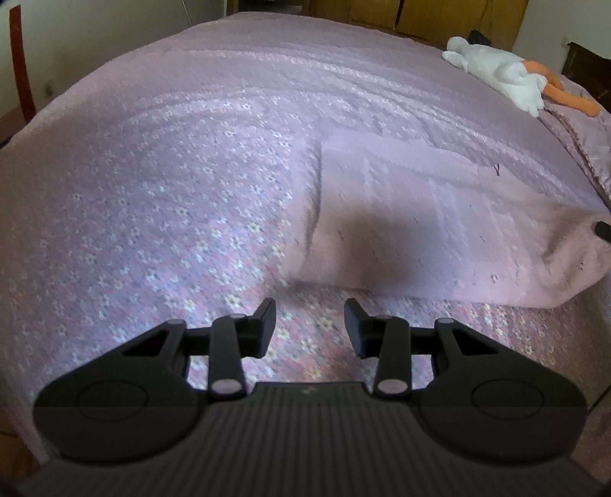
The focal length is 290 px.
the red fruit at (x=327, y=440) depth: can't see any red fruit
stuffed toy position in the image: (x=496, y=79)
